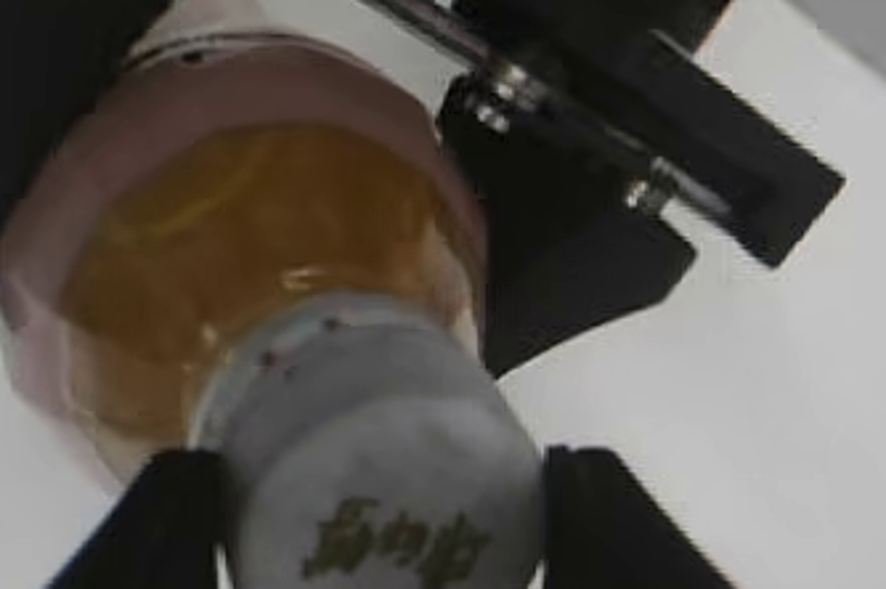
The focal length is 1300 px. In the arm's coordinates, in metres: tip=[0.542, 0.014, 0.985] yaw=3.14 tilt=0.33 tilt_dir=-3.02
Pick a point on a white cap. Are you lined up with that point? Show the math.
White cap: pixel (380, 516)
Spot straight below the gripper: (386, 551)
Error right in the picture ≈ -0.002 m
Error up in the picture ≈ 0.009 m
Picture right, in the arm's axes = (cos(yaw), sin(yaw)) = (cos(3.14), sin(3.14)) = (-1.000, 0.002)
Picture up, in the arm's axes = (-sin(yaw), cos(yaw)) = (-0.002, -1.000)
Move = error right × picture right + error up × picture up = -0.002 × (-1.000, 0.002) + 0.009 × (-0.002, -1.000) = (0.002, -0.009) m
Target = tip + move = (0.542, 0.014) + (0.002, -0.009) = (0.544, 0.005) m
Distance to move = √(0.002² + (-0.009)²) = 0.009 m
Lined up (within 0.02 m)? 0.009 < 0.02, so yes
